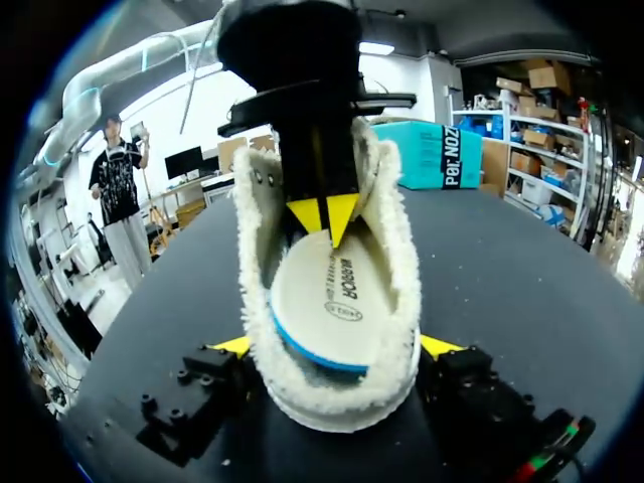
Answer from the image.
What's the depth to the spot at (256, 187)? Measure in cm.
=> 11.3 cm
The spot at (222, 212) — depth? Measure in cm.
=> 39.6 cm
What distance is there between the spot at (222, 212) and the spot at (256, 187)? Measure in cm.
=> 34.6 cm
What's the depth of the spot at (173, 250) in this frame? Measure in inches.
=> 10.3 in
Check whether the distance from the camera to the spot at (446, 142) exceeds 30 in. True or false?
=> false
